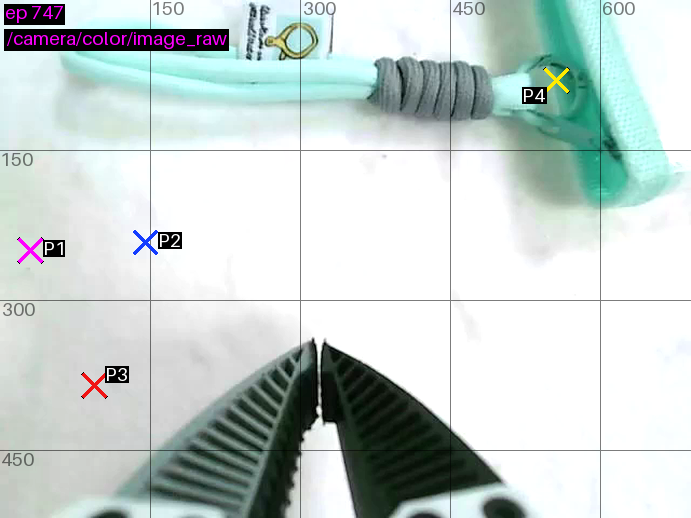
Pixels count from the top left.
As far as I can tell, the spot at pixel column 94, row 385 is 17.5 centimeters from the camera.
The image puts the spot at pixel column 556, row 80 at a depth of 20.3 centimeters.
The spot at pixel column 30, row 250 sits 18.3 centimeters from the camera.
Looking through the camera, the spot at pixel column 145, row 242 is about 18.7 centimeters away.
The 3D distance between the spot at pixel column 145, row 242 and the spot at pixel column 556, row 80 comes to 17.8 centimeters.
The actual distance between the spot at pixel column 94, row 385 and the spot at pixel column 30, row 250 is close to 5.6 centimeters.
